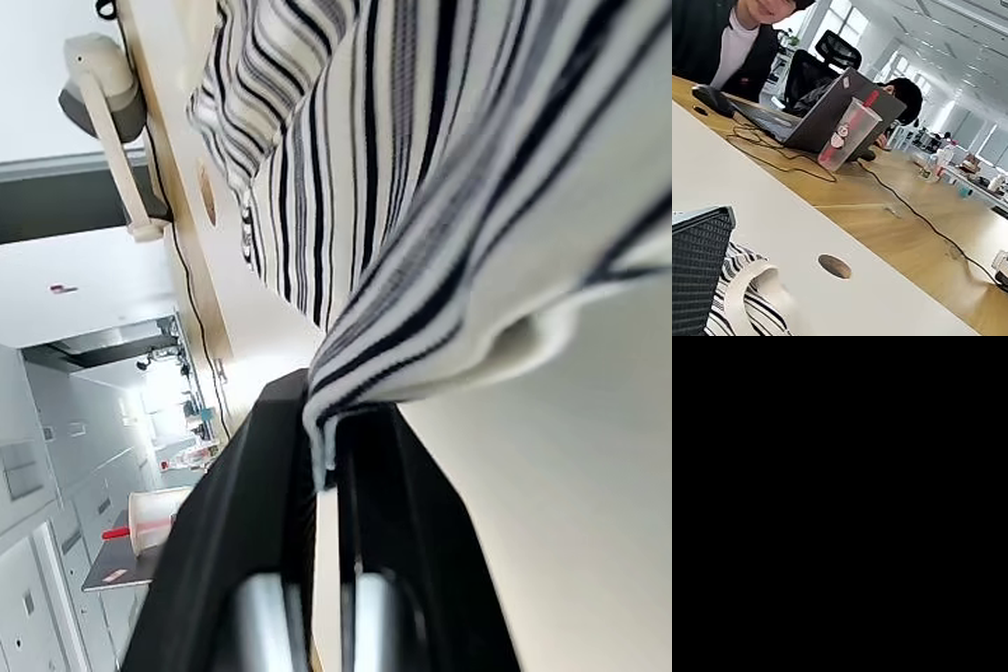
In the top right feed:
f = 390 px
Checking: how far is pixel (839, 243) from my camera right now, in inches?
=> around 21.8 inches
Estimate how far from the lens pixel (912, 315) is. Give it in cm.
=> around 45.9 centimeters
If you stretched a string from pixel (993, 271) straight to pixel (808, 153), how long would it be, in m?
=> around 0.523 meters
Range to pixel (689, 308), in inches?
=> around 3.3 inches
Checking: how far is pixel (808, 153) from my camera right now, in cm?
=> around 97.8 centimeters
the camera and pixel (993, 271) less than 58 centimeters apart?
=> no
